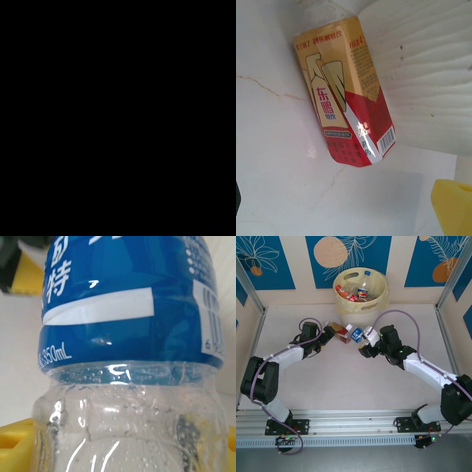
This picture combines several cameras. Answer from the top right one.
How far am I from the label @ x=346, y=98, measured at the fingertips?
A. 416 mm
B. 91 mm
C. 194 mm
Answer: B
